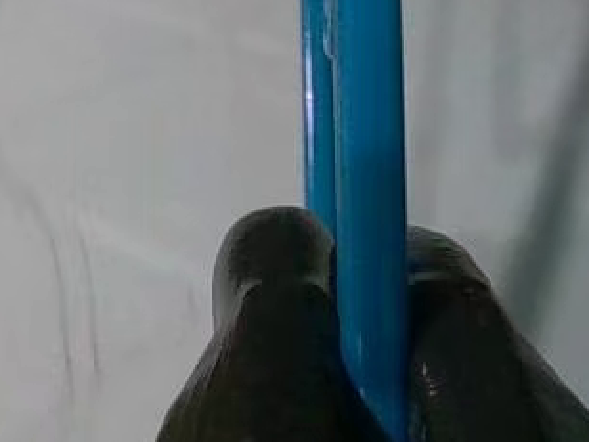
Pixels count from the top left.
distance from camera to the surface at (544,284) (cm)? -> 19.0 cm
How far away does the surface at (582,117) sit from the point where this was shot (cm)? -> 24.3 cm
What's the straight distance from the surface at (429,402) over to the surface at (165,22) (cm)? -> 27.6 cm
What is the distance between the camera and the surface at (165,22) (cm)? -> 31.5 cm
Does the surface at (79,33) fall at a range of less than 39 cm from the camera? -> yes
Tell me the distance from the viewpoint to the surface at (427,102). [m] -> 0.255 m
